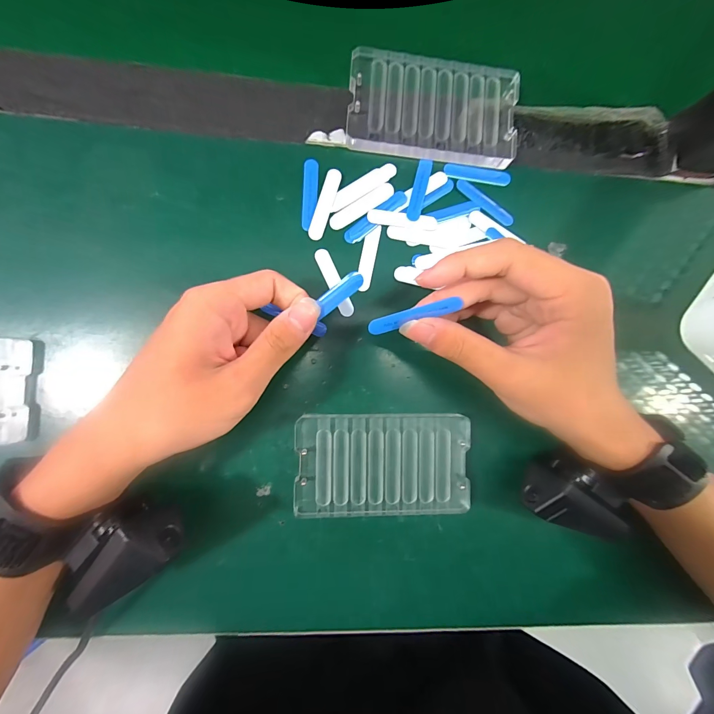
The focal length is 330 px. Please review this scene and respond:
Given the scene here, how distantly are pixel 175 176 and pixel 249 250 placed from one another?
6.9 centimetres

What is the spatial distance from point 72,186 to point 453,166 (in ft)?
0.87

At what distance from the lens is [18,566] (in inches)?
6.01

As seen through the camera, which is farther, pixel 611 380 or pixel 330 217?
pixel 330 217

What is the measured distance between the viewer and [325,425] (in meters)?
0.22

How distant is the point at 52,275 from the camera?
222 mm

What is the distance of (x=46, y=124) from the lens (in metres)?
0.22

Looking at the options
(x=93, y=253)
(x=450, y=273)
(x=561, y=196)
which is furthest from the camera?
(x=561, y=196)

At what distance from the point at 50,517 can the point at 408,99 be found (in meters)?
0.32

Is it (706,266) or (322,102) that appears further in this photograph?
(706,266)

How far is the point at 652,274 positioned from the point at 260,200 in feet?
0.99

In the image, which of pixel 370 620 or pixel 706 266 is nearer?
pixel 370 620

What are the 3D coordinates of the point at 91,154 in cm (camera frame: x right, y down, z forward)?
(-18.0, -13.7, 22.4)

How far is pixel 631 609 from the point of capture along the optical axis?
0.24 meters

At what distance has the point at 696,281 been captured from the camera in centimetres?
26.6

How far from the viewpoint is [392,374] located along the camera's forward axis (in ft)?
0.79

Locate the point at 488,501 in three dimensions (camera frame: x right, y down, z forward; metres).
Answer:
(0.098, 0.109, 0.248)

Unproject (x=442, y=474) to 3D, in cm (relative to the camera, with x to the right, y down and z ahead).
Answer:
(6.0, 8.2, 23.0)

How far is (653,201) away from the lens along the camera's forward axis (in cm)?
26.6

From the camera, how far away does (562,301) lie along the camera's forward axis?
15.4 centimetres

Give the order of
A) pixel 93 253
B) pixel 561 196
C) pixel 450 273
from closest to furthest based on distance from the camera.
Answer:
pixel 450 273 → pixel 93 253 → pixel 561 196

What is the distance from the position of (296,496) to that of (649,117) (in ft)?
1.29

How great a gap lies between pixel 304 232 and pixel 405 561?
0.811 feet
